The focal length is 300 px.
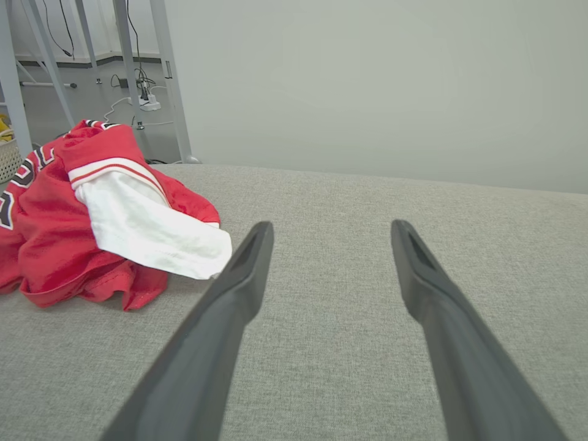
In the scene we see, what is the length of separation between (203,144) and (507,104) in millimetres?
661

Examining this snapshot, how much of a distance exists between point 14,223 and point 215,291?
0.880ft

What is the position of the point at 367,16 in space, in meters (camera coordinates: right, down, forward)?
(0.130, -0.363, 0.504)

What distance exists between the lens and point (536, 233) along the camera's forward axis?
12.70 inches

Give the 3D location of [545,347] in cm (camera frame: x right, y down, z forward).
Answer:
(19.4, 9.9, 21.3)

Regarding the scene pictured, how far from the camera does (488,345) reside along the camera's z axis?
0.191 ft

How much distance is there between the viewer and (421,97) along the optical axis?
1.867 ft

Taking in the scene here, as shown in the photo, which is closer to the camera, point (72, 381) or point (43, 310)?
point (72, 381)

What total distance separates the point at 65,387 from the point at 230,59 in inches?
22.67

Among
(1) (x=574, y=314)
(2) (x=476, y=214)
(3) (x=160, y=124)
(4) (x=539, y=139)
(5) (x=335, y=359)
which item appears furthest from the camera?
(3) (x=160, y=124)

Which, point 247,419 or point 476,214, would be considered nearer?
point 247,419

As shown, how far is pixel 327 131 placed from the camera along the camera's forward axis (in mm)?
645

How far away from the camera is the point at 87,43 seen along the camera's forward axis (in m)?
1.962

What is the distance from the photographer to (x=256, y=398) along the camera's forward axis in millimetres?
198

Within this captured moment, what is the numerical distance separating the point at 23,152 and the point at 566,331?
1298 mm

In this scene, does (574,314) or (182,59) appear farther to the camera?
(182,59)

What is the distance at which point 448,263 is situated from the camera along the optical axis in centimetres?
28.3

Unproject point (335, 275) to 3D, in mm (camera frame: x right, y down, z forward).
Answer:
(38, 50, 272)

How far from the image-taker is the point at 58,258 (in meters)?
0.240

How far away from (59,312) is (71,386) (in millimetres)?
71

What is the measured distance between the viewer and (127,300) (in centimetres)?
24.3

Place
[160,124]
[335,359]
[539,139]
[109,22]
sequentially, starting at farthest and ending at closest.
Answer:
[109,22]
[160,124]
[539,139]
[335,359]

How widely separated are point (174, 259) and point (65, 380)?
0.103m
